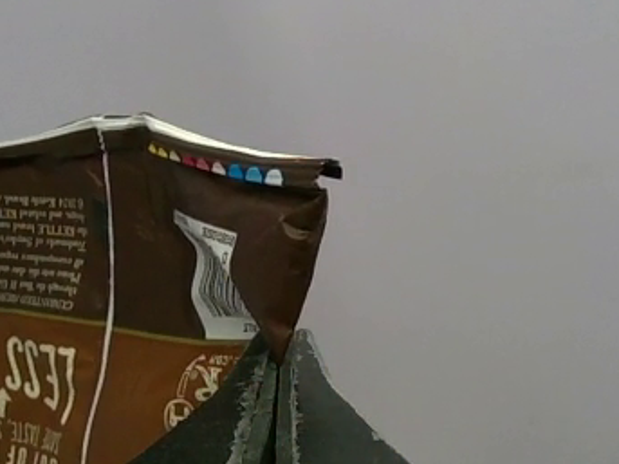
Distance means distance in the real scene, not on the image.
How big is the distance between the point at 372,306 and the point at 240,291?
38.2 centimetres

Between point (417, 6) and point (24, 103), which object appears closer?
point (417, 6)

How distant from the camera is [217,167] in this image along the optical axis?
0.516 feet

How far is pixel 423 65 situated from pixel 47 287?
0.355 m

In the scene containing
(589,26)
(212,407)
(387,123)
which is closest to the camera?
(212,407)

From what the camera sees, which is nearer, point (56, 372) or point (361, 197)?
point (56, 372)

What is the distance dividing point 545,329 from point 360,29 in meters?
0.251

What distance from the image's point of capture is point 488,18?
1.494ft

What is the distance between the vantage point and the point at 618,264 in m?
0.482

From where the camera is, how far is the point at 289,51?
491mm

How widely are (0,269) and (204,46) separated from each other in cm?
35.2

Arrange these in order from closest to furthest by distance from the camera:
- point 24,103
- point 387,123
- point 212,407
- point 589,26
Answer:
point 212,407 → point 589,26 → point 387,123 → point 24,103

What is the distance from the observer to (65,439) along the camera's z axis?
167mm

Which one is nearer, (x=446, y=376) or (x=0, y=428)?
(x=0, y=428)

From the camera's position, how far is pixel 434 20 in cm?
46.2

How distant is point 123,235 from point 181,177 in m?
0.021

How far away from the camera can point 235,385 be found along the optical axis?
0.358ft

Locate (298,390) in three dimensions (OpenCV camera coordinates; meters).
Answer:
(-0.002, 0.024, 0.105)

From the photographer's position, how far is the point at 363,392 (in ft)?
1.778

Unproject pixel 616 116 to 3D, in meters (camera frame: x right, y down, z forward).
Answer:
(0.203, -0.076, 0.457)

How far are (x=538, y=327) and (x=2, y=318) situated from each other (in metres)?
0.413

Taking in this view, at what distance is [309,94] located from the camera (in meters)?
0.497

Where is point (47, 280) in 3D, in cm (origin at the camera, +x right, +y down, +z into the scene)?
(-6.4, 1.2, 17.4)
